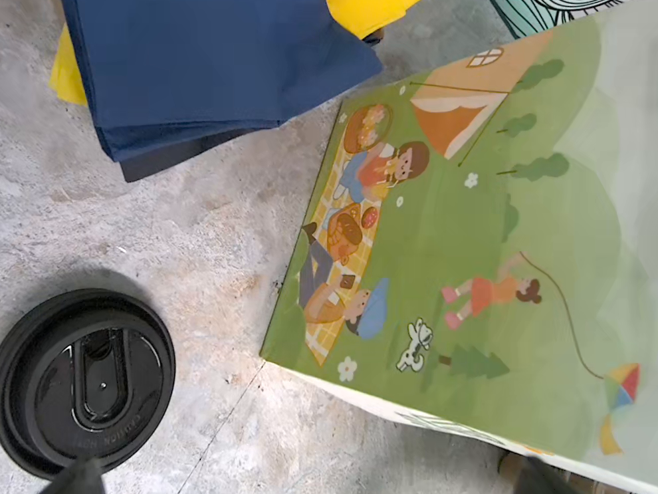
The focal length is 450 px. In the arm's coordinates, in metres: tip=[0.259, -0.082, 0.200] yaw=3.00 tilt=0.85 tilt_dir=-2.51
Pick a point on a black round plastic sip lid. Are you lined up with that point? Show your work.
Black round plastic sip lid: at (82, 368)
Spot straight below the gripper: (89, 356)
Gap right in the picture ≈ -0.004 m
Gap up in the picture ≈ -0.005 m
Picture right, in the arm's axes = (cos(yaw), sin(yaw)) = (cos(3.00), sin(3.00)) = (-0.990, 0.141)
Picture up, in the arm's axes = (-sin(yaw), cos(yaw)) = (-0.141, -0.990)
Move = gap right · picture right + gap up · picture up = -0.004 · (-0.990, 0.141) + (-0.005) · (-0.141, -0.990) = (0.005, 0.004) m
Target = tip + move = (0.259, -0.082) + (0.005, 0.004) = (0.264, -0.078) m
Distance to move = √(0.005² + 0.004²) = 0.006 m
Lined up (within 0.02 m)? 0.006 < 0.02, so yes
